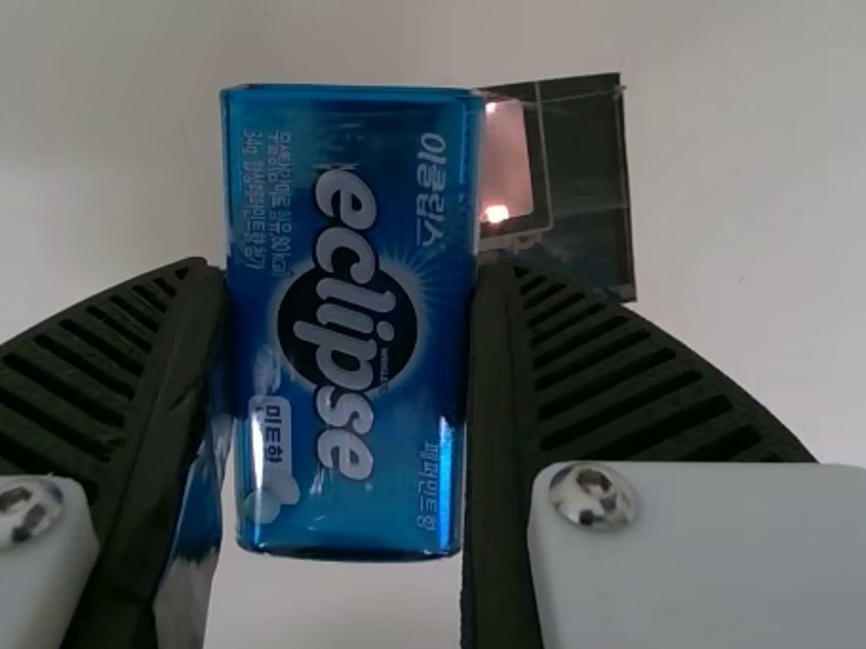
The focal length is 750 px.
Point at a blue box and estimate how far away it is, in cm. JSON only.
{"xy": [353, 179], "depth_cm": 10.8}
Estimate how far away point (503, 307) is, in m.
0.108
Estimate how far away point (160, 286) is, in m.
0.116
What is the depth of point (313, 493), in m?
0.116
